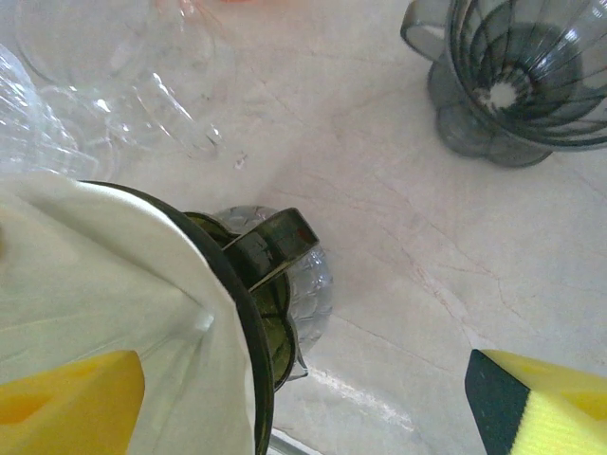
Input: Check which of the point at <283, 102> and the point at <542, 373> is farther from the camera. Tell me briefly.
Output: the point at <283, 102>
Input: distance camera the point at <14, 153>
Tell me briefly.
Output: 29.8 cm.
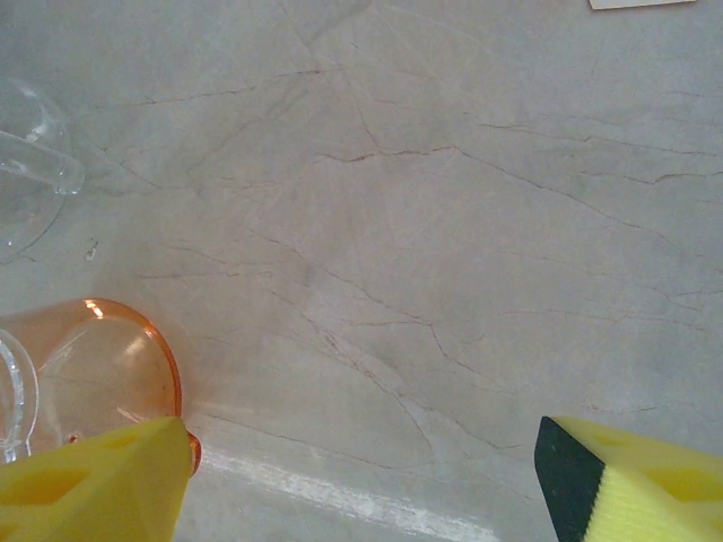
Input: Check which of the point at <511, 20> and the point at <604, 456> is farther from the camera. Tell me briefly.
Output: the point at <511, 20>
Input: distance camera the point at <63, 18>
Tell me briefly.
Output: 26.8 cm.
